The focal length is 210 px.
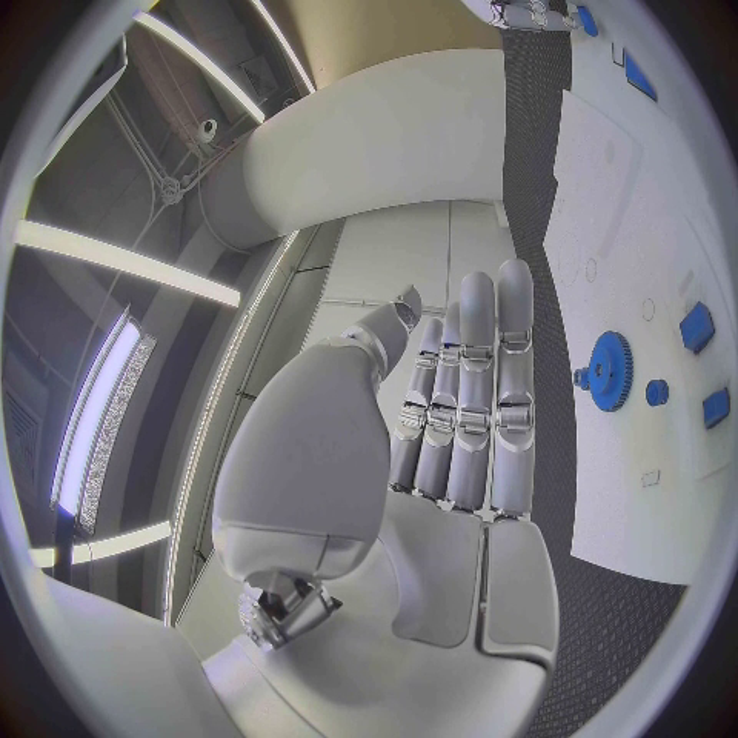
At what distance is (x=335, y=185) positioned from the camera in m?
1.14

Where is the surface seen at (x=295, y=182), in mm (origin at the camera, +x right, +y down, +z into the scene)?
(-519, -1026, 1141)

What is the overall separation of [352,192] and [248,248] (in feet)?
3.87

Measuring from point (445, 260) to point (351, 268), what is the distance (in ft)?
2.33

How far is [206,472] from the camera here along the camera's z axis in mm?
1484

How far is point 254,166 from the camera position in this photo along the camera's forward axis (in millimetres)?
1046

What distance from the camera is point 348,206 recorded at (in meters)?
1.26

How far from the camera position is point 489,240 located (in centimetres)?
125.6

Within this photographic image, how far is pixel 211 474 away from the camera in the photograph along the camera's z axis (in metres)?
1.54

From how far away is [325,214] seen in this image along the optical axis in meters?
1.33

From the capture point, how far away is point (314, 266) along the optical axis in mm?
2060

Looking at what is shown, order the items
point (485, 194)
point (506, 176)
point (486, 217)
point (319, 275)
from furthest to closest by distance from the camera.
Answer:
1. point (319, 275)
2. point (486, 217)
3. point (485, 194)
4. point (506, 176)

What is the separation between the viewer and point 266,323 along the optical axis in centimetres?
200.3

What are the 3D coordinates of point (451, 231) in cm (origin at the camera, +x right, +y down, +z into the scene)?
(59.1, -84.3, 137.7)

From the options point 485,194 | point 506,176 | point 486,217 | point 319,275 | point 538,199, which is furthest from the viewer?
point 319,275

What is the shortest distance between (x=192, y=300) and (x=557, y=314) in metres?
2.17

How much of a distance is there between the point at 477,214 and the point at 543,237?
144.8cm

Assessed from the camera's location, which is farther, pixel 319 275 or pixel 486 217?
pixel 319 275

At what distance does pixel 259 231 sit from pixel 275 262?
27.4cm

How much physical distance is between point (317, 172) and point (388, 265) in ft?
2.34

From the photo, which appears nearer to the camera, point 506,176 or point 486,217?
point 506,176

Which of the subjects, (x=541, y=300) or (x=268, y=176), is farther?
(x=268, y=176)

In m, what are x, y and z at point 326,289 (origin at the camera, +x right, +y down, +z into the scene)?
(-0.357, -0.507, 1.555)
